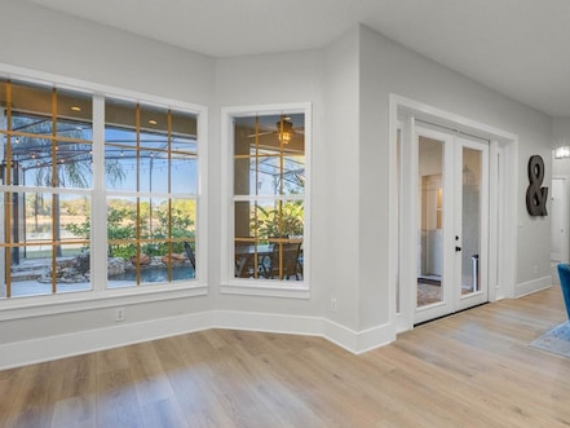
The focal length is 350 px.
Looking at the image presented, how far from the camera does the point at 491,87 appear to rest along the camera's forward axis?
429 centimetres

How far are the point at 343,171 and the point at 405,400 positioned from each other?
193 centimetres

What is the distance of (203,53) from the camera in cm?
376

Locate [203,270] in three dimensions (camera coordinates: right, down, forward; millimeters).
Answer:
(-824, 596, 3779)

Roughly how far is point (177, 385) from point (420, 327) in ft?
7.97

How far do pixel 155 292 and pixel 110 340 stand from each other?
537 millimetres

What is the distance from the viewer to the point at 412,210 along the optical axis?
363cm

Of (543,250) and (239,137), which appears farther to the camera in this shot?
(543,250)

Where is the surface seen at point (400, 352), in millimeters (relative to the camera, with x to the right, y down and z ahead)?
(1027, 1226, 3003)

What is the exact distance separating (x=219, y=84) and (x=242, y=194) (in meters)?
1.16

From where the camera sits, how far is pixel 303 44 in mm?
3467

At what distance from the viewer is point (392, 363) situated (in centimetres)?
279

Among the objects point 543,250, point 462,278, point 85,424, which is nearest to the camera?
point 85,424

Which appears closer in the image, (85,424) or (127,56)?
(85,424)

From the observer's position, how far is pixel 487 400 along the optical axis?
7.20ft

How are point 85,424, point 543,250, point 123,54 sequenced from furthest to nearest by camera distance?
point 543,250 > point 123,54 > point 85,424

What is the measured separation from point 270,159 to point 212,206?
0.78 m

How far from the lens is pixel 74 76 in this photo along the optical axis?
326cm

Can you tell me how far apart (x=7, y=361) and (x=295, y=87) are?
11.0ft

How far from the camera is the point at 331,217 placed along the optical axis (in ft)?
11.2

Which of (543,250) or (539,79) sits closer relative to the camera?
(539,79)

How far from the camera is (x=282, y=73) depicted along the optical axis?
11.9ft

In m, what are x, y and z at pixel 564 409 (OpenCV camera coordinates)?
(1.78, 1.25, 2.04)
